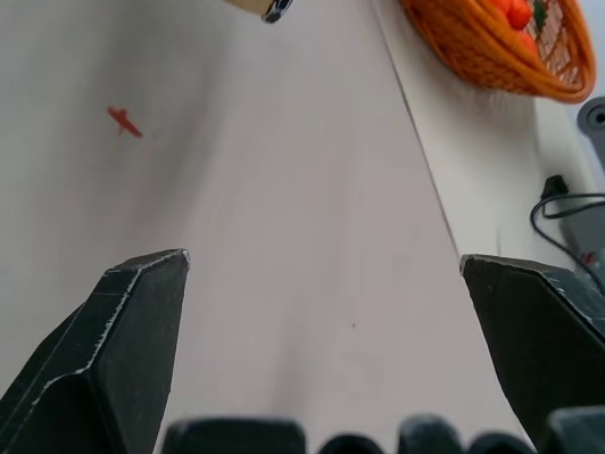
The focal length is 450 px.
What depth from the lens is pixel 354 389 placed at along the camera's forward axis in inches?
8.35

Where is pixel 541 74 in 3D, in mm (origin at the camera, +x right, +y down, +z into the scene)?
(179, -113, 340)

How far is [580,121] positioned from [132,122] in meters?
0.420

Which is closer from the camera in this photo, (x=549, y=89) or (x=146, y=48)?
(x=146, y=48)

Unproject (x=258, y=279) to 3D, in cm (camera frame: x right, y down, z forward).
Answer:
(-1.9, 2.4, 20.1)

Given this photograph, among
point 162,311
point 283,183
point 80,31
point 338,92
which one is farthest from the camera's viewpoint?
point 338,92

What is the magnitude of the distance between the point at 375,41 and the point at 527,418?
0.333 m

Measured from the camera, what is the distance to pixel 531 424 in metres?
0.076

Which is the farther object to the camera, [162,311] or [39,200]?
[39,200]

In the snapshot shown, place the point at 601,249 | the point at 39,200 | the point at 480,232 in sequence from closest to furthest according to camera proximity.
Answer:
the point at 39,200 < the point at 480,232 < the point at 601,249

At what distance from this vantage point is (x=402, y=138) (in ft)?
1.084

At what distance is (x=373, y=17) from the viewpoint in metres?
0.369

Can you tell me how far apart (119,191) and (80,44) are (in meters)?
0.067

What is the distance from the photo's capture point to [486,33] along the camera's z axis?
1.036ft

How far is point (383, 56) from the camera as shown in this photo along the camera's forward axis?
1.173 ft

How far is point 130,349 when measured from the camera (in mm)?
67

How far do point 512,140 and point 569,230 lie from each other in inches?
4.23

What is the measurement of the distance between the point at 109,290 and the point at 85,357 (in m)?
0.015

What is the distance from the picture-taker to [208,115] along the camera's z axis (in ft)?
0.720

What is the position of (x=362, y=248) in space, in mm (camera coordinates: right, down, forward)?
(34, 12, 255)

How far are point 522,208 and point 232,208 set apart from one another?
32.6 cm

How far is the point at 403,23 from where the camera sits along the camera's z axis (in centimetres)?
39.4

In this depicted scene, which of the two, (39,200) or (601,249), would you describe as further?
(601,249)
